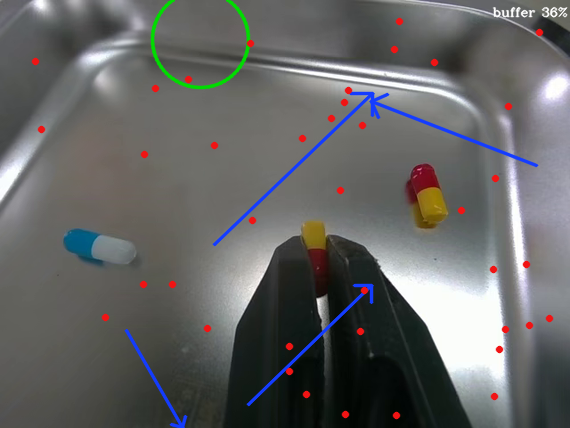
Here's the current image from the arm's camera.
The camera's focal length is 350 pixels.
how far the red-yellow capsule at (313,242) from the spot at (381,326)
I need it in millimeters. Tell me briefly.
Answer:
That's roughly 43 mm.
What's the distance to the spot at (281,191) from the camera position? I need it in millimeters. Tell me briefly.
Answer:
It's about 118 mm away.
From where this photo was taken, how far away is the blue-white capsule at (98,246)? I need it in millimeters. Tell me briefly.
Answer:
The depth is 100 mm.
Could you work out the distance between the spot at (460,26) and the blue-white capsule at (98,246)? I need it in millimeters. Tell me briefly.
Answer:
Approximately 143 mm.
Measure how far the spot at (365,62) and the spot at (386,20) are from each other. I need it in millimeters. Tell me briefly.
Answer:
It comes to 17 mm.
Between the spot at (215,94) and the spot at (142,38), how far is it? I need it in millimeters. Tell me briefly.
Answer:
Around 46 mm.
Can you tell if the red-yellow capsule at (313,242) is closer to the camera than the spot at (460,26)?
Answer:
Yes
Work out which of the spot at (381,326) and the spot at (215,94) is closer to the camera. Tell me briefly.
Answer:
The spot at (381,326), it seems.
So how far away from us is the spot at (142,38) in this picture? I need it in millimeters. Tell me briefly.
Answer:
I'd say 152 mm.
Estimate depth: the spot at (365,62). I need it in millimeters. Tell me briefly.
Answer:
It's about 142 mm away.
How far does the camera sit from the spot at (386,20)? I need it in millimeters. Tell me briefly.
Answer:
Around 131 mm.
